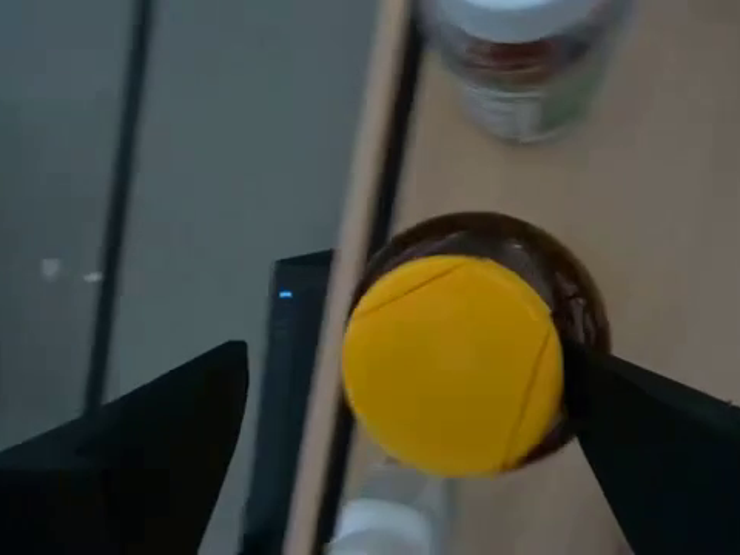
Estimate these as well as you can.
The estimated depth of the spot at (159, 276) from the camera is 130 cm.
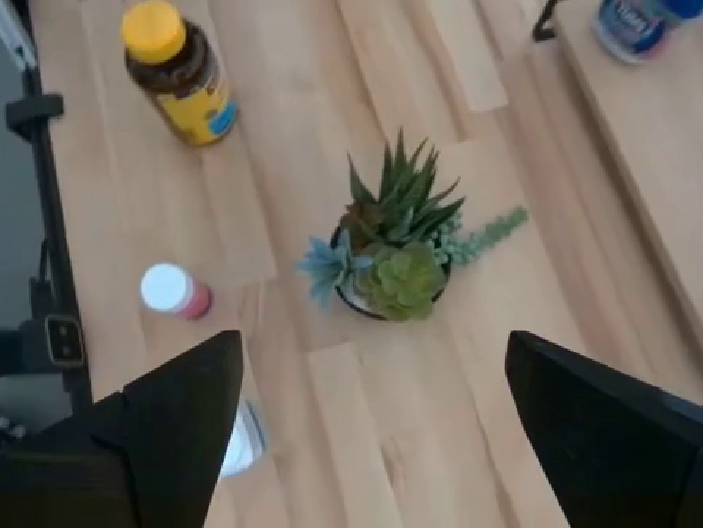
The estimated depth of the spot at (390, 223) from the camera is 37 cm.
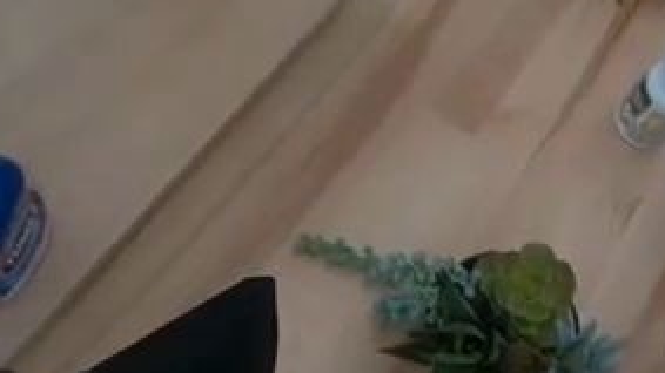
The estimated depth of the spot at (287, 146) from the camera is 57 cm.
